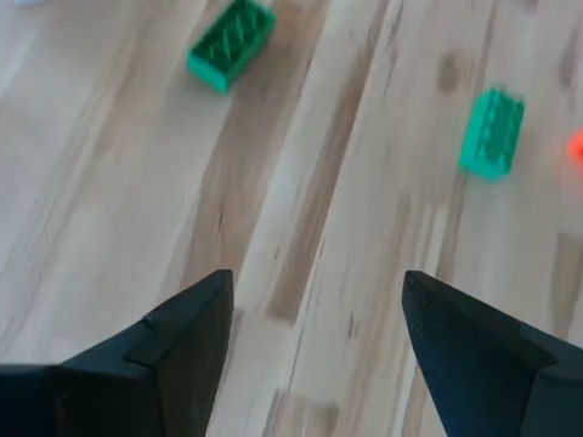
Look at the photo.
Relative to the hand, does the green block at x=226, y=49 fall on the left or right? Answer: Left.
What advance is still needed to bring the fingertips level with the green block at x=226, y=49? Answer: 18.6 cm.
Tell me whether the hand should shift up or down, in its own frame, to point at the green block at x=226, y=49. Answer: Up.
